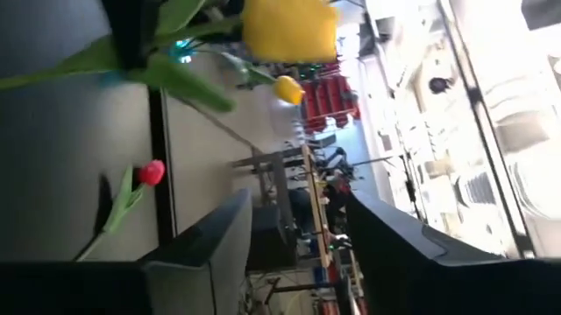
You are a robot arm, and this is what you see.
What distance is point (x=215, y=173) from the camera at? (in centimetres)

262

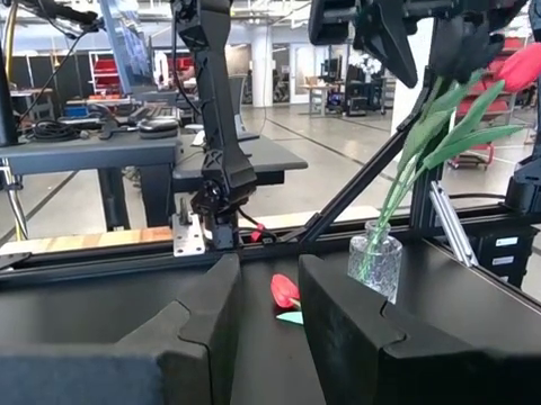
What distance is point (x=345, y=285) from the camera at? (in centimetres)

8

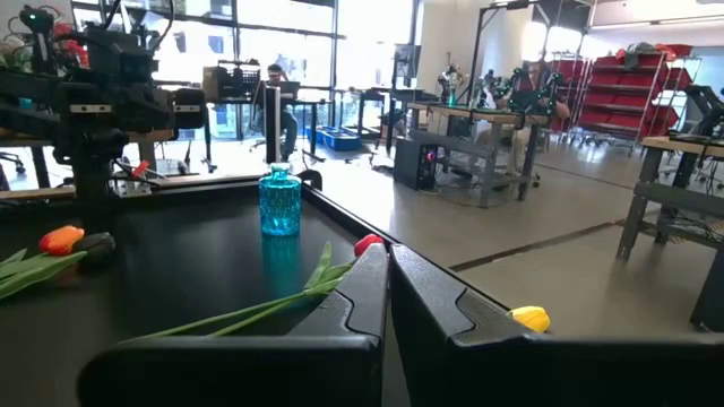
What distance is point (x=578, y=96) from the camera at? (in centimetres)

606

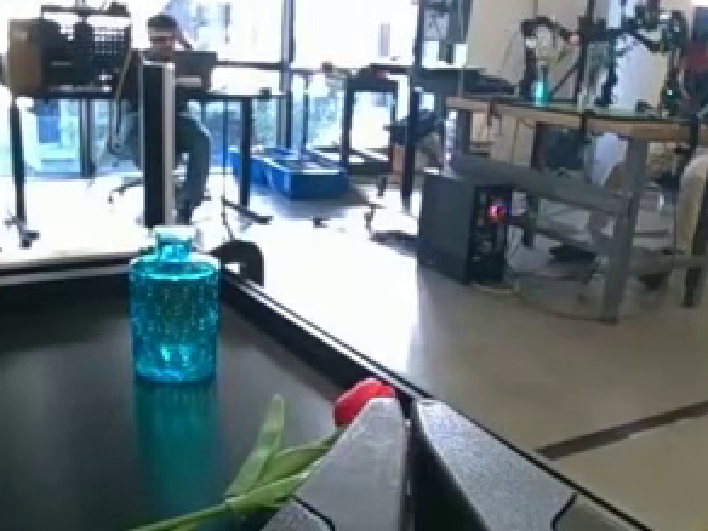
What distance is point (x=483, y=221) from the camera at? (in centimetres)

364

